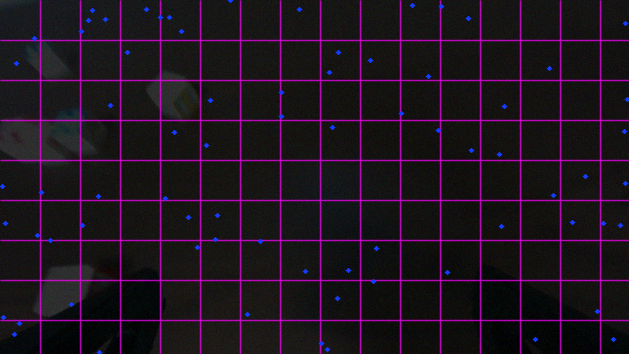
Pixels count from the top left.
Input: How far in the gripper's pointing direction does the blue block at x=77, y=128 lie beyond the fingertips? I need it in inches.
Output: 8.2 in
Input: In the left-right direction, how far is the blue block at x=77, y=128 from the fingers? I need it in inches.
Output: 8.5 in left
